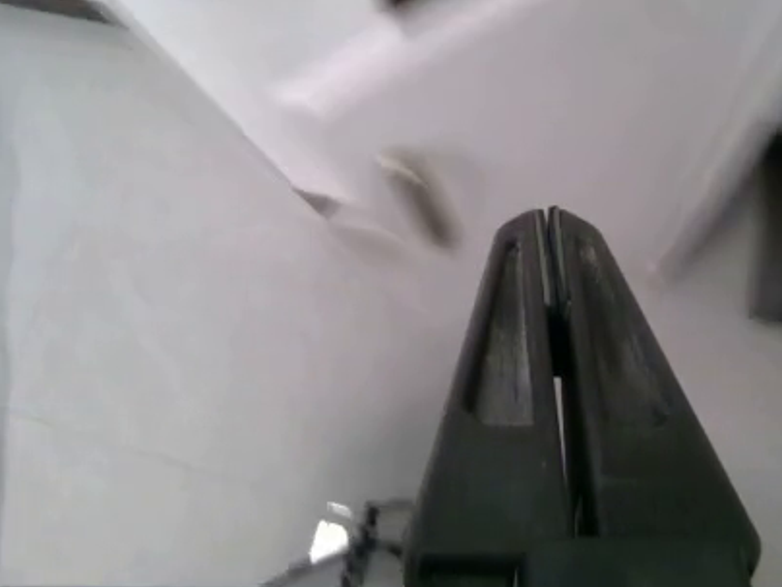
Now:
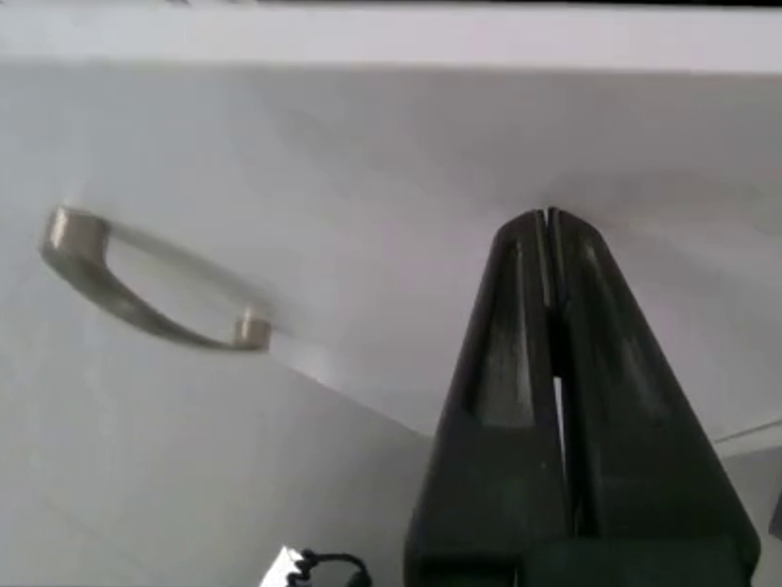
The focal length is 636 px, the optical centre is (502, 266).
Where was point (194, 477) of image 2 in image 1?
[262, 399]
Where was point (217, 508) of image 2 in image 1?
[289, 419]
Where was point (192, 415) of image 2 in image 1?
[246, 349]
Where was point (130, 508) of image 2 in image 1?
[212, 438]
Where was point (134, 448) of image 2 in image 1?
[201, 389]
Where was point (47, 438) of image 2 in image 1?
[120, 401]
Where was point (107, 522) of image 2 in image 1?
[194, 454]
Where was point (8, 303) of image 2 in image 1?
[49, 296]
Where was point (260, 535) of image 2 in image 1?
[332, 430]
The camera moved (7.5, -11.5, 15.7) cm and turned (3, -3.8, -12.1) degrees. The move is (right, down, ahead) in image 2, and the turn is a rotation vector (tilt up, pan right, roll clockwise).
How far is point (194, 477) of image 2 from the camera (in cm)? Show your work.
Match in image 1: (262, 399)
Lens distortion: small
Corrected for the turn = (262, 399) rotated by (-3, 3.8, 12.1) degrees = (281, 382)
Disparity in y = 382 - 477 = -95 px
Pixels from centre = 382 - 266 = 116 px
Depth = (focal length * move down - pixels from centre * move ahead) / disparity = (636 * (-11.5) - 116 * 15.7) / (-95) = (-7314 - 1821.2) / (-95) = -9135.2 / (-95) = 96.2 cm
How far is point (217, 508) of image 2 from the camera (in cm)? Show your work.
Match in image 1: (289, 419)
Lens distortion: small
Corrected for the turn = (289, 419) rotated by (-3, 3.8, 12.1) degrees = (302, 407)
Disparity in y = 407 - 508 = -101 px
Pixels from centre = 407 - 266 = 141 px
Depth = (focal length * move down - pixels from centre * move ahead) / disparity = (636 * (-11.5) - 141 * 15.7) / (-101) = (-7314 - 2213.7) / (-101) = -9527.7 / (-101) = 94.3 cm
